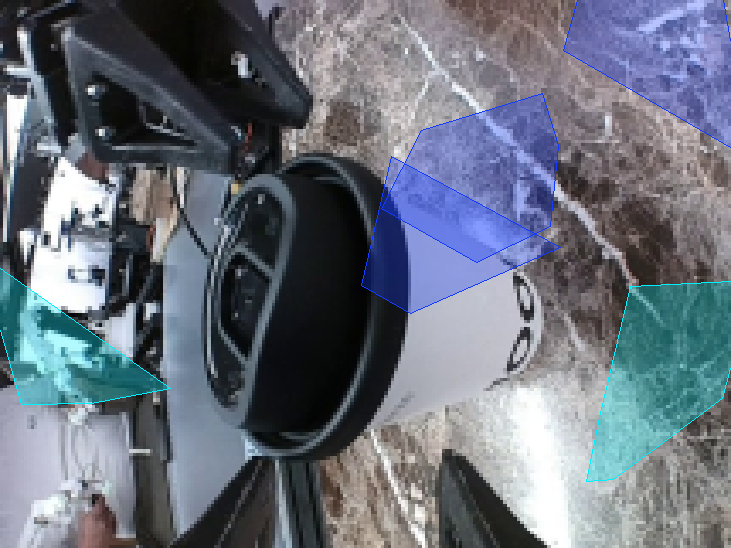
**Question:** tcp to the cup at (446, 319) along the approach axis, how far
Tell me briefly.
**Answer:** Roughly 20 millimetres.

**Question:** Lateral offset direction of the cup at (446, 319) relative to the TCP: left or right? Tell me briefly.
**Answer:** Right.

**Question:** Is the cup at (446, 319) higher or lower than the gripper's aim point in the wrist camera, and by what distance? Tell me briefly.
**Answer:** Estimate: 36 millimetres up.

